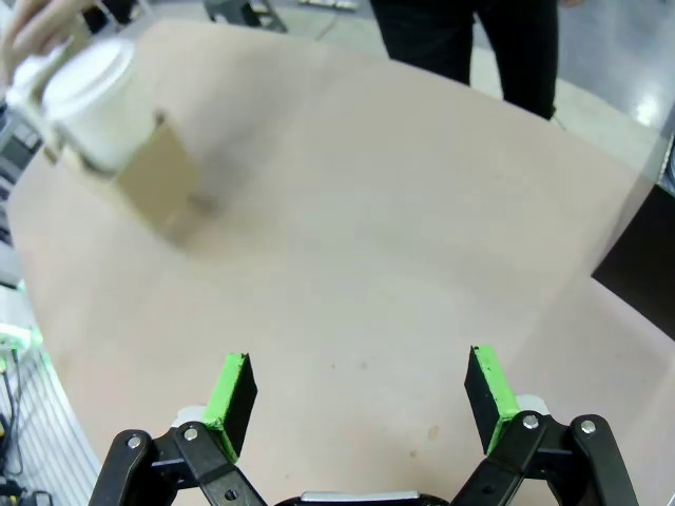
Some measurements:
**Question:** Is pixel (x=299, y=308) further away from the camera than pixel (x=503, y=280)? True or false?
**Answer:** true

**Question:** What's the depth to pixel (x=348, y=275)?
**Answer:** 0.342 meters from the camera.

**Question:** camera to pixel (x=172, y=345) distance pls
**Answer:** About 0.370 meters from the camera.

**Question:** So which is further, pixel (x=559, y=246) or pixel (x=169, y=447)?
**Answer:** Pixel (x=559, y=246) is the farther one.

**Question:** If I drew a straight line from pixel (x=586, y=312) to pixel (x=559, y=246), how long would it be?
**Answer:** Best guess: 0.063 meters.

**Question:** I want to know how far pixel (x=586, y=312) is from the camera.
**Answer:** 0.267 meters from the camera.

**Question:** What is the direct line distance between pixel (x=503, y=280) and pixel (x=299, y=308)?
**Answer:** I'd say 0.180 meters.

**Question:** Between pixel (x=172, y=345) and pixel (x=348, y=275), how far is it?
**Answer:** My estimate is 0.198 meters.

